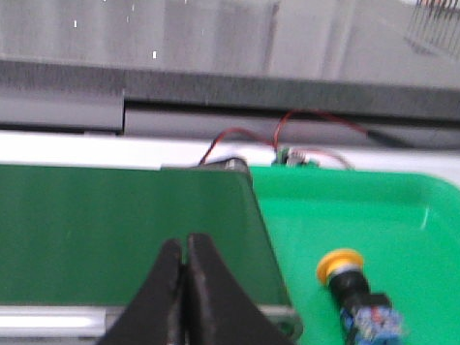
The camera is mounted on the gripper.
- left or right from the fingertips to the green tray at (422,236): right
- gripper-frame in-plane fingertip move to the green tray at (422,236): right by 22 cm, down by 17 cm
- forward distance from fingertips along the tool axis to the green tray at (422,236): 30 cm
